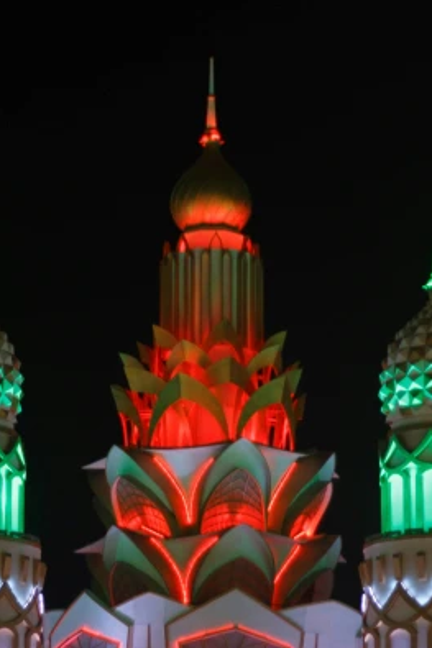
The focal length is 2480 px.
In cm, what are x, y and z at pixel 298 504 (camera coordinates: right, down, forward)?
(253, 557, 7658)

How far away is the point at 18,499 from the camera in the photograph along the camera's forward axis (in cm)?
7307

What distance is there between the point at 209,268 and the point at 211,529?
8.72 metres

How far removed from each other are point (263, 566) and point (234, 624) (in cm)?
260

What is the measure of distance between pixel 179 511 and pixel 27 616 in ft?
21.5

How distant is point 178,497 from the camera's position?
248 ft

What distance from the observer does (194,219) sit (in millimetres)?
79274

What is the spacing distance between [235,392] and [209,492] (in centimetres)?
365

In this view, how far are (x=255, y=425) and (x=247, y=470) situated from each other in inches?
89.9

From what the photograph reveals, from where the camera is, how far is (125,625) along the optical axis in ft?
238

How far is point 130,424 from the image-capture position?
78.9 m

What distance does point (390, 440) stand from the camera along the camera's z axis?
72.5 m

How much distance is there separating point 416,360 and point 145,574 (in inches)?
409

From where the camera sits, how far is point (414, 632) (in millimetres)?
70174

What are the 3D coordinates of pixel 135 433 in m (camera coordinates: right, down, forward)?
(-2.53, 3.46, 78.19)

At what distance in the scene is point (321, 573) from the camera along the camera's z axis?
76.1 meters

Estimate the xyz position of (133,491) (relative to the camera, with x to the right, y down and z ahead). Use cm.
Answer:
(-250, 511, 7574)

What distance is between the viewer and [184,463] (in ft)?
248
